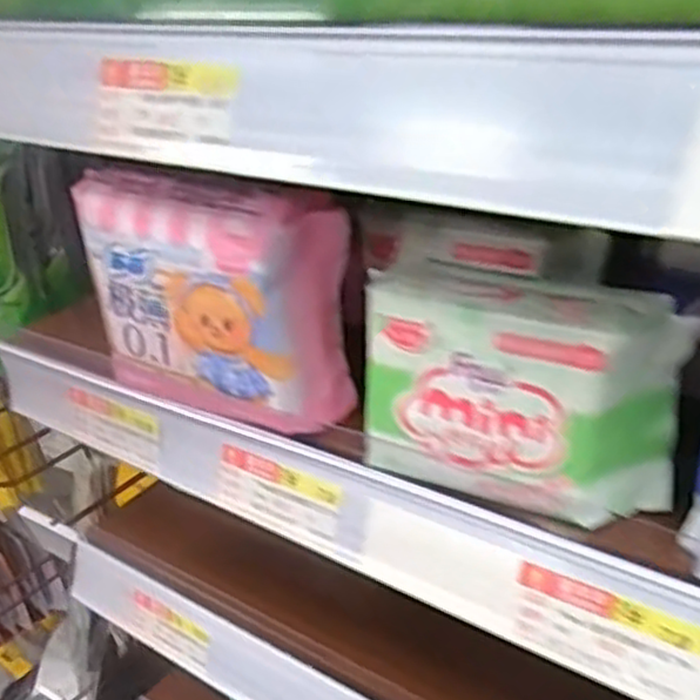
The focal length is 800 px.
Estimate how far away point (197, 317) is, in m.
0.301
